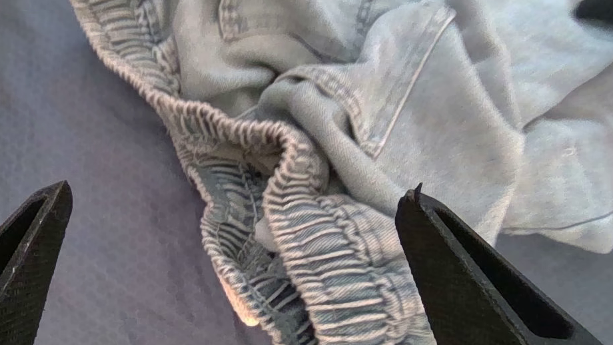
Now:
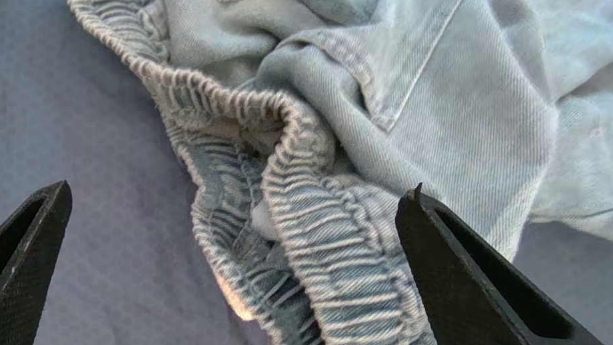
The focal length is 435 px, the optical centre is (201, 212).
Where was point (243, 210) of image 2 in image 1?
[247, 224]
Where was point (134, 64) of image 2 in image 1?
[150, 97]
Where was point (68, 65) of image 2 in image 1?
[88, 96]
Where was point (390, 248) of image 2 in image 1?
[377, 259]
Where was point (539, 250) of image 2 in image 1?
[523, 260]
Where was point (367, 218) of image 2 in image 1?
[356, 232]
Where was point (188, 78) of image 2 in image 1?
[198, 109]
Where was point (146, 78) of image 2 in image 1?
[160, 108]
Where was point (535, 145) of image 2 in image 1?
[503, 167]
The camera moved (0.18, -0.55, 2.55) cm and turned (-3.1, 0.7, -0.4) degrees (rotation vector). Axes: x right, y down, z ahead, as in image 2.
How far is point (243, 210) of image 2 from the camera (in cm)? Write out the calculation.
Match in image 1: (247, 224)
Lens distortion: small
With the camera's turn undone = (247, 224) rotated by (3.1, -0.7, 0.4) degrees = (242, 201)
Disparity in y = 201 − 210 = -9 px, too small to triangulate
Depth by eye ≈ 22.4 cm
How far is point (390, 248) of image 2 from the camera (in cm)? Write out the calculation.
Match in image 1: (377, 259)
Lens distortion: small
With the camera's turn undone = (377, 259) rotated by (3.1, -0.7, 0.4) degrees = (370, 236)
Disparity in x = 370 − 390 = -20 px
Pixels from centre = 370 − 201 = 169 px
Depth = (focal length × move right − pixels from centre × move ahead) ÷ disparity = (435 × 0.18 − 169 × 2.55) ÷ (-20) = (78.3 − 430.95) ÷ (-20) = -352.65 ÷ (-20) = 17.6 cm
